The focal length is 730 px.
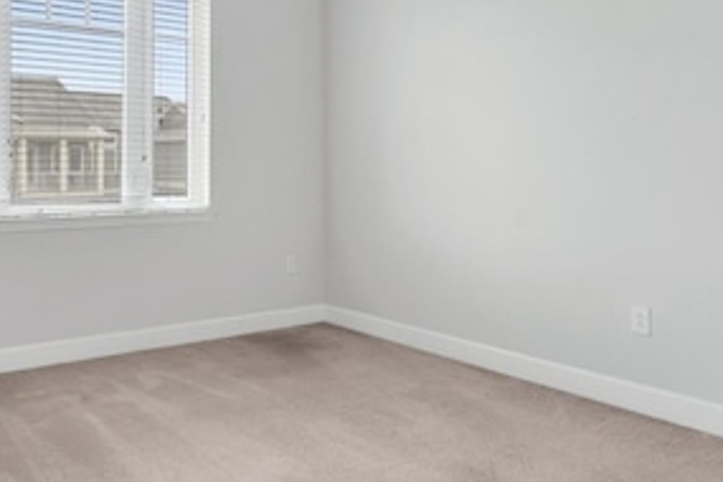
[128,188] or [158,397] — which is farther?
[128,188]

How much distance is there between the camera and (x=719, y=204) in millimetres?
3347

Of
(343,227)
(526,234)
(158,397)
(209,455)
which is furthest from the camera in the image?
(343,227)

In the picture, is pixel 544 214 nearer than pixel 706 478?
No

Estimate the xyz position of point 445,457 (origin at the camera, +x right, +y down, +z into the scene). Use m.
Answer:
(0.27, 0.79, 2.96)

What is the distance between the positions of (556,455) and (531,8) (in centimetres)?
211

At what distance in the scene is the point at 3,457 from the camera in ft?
8.36

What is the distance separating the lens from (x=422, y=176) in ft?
14.6

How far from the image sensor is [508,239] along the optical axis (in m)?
4.06

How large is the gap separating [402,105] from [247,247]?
1.28 metres

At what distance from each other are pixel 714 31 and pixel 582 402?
168 centimetres

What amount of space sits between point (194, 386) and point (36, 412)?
0.78 m

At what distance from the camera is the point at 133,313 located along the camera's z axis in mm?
4037

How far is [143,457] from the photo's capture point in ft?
8.80

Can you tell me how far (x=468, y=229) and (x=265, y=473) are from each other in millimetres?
2008

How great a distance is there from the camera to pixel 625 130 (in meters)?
3.58

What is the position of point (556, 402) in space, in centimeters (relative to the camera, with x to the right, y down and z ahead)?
(82, 71, 370)

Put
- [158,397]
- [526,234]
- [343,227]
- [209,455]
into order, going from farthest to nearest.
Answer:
1. [343,227]
2. [526,234]
3. [158,397]
4. [209,455]

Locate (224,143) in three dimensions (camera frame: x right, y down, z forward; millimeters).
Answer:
(-847, -600, 4408)

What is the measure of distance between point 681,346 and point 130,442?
231 cm

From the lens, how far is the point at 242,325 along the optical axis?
15.1 feet

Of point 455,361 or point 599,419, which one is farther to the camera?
point 455,361

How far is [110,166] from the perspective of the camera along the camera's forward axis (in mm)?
3918
